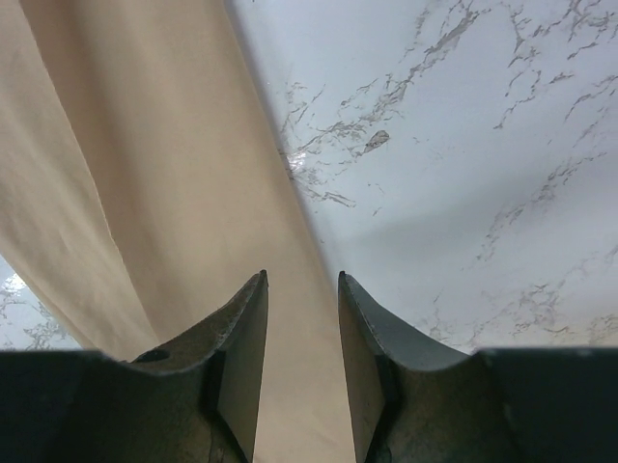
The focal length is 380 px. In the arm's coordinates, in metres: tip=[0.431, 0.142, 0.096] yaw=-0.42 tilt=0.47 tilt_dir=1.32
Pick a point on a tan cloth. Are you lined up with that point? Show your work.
Tan cloth: at (147, 193)
Where the gripper would land: (315, 213)
Offset right in the picture ~ -0.105 m
Offset up in the picture ~ 0.009 m
Picture right, in the arm's axes = (cos(yaw), sin(yaw)) = (cos(-0.42), sin(-0.42)) = (0.913, -0.408)
Picture up, in the arm's axes = (-sin(yaw), cos(yaw)) = (0.408, 0.913)
Move = offset right * picture right + offset up * picture up = -0.105 * (0.913, -0.408) + 0.009 * (0.408, 0.913) = (-0.092, 0.051) m
New position = tip + move = (0.431, 0.142) + (-0.092, 0.051) = (0.339, 0.193) m
Distance to move = sqrt((-0.092)**2 + 0.051**2) = 0.105 m
Lined up (within 0.02 m)? 0.105 >= 0.02, so no
